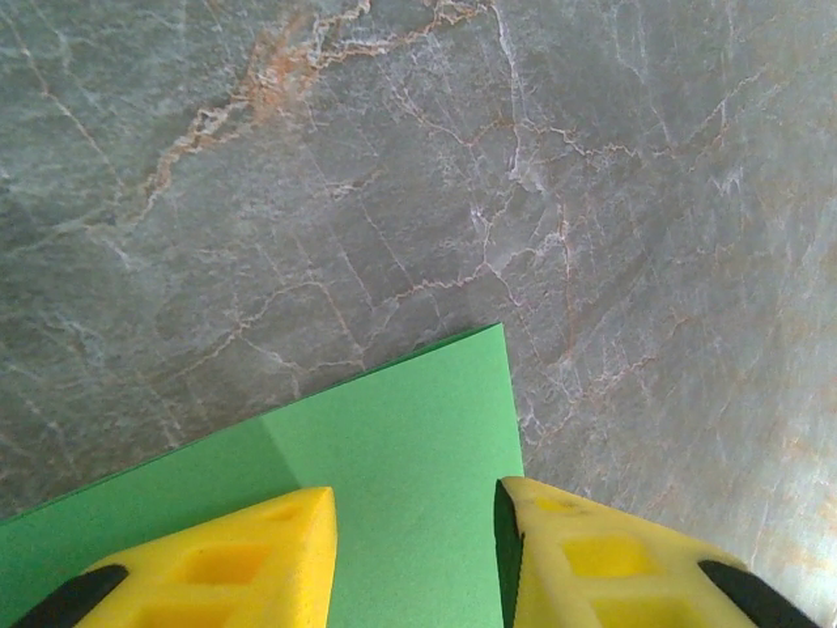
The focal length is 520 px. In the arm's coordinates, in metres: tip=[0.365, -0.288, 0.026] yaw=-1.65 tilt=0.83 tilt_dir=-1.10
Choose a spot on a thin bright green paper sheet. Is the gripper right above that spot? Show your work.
Thin bright green paper sheet: at (413, 441)
Spot straight below the gripper: (384, 490)
Gap right in the image: about 0.007 m
Gap up in the image: about 0.009 m
Image right, in the arm's axes = (cos(yaw), sin(yaw)) = (cos(-1.65), sin(-1.65)) = (-0.079, -0.997)
Image up, in the arm's axes = (-sin(yaw), cos(yaw)) = (0.997, -0.079)
Move = gap right * image right + gap up * image up = 0.007 * (-0.079, -0.997) + 0.009 * (0.997, -0.079) = (0.008, -0.008) m
New position = tip + move = (0.365, -0.288) + (0.008, -0.008) = (0.373, -0.296) m
Distance to move = sqrt(0.008^2 + (-0.008)^2) = 0.011 m
Lined up (within 0.02 m)? 0.011 < 0.02, so yes
